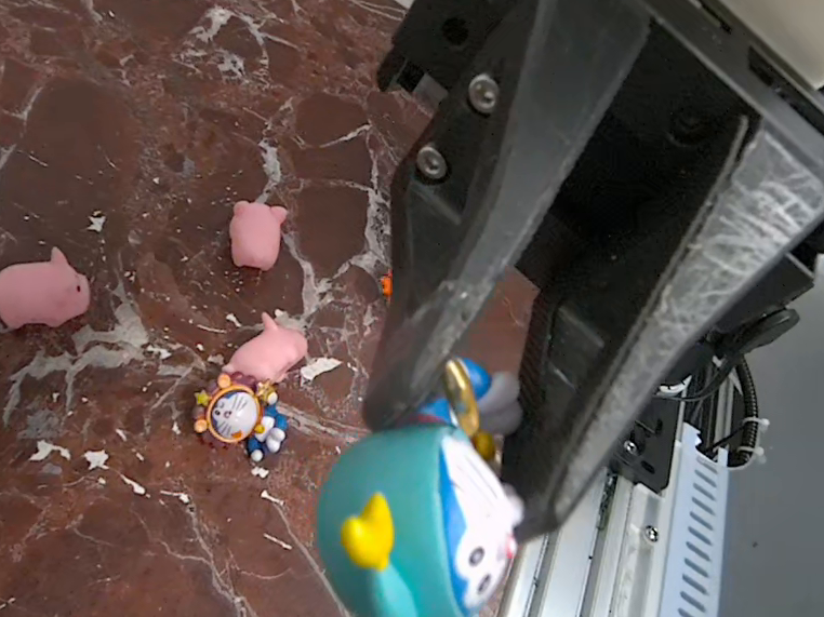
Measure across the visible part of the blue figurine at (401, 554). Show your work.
Physical size: about 2.6 cm
Edge pixels: (327, 573), (515, 527)
Apparent size = sqrt((515 - 327)^2 + (573 - 527)^2) = 194 px
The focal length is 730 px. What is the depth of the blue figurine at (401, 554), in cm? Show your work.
Distance from the camera = focal length * physical size / apparent size = 730 * 2.6 / 194 = 9.8 cm
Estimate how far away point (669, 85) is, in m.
0.14
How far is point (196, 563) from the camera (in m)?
0.35
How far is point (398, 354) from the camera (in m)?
0.11
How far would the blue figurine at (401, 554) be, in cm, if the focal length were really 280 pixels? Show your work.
Distance from the camera = focal length * physical size / apparent size = 280 * 2.6 / 194 = 3.8 cm
